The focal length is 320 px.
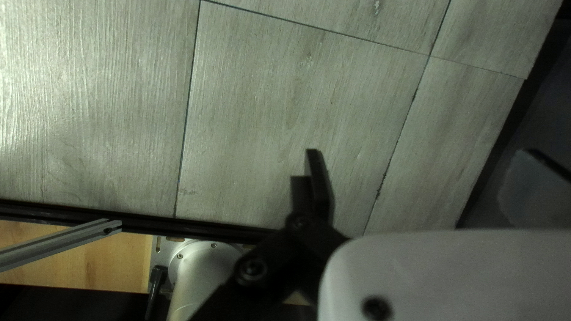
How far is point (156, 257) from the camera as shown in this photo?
0.506m

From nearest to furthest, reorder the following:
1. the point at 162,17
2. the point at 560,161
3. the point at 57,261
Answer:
the point at 162,17
the point at 560,161
the point at 57,261

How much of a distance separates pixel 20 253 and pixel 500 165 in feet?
2.224

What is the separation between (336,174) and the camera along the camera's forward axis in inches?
19.30

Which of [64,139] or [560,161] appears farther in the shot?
[560,161]

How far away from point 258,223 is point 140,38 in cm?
30.7

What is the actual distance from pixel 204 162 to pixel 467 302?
1.371ft

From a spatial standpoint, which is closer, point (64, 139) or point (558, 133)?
point (64, 139)

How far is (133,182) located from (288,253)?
16.22 inches

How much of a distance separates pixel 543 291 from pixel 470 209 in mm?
557

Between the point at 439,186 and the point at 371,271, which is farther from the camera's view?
the point at 439,186

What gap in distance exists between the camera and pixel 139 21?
37.7cm

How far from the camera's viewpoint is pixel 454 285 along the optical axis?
6.9 centimetres

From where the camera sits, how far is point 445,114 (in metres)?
0.472

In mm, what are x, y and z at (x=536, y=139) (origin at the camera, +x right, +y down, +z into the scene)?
(388, -27, 487)

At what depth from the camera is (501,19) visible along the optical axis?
0.426 metres

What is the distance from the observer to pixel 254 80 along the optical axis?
0.419m

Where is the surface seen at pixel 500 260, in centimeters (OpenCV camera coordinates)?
(5.1, 2.4, 7.5)

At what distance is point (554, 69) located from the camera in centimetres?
46.6

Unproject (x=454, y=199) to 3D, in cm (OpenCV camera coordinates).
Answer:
(29.0, 7.0, 53.6)

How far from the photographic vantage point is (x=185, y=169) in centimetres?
45.7

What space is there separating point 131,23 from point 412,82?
14.56 inches

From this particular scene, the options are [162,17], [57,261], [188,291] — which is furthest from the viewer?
[57,261]
